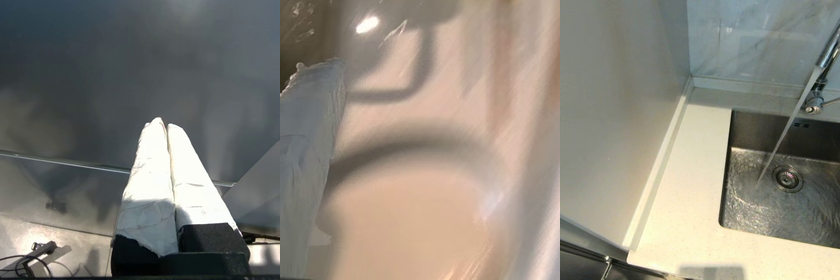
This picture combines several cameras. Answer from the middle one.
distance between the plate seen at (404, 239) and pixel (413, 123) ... 3.6 in
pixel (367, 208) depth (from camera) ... 11.7 in
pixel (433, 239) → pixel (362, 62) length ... 5.9 in
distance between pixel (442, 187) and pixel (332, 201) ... 3.2 in
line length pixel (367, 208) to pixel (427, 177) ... 1.9 in
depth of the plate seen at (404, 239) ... 12.8 in
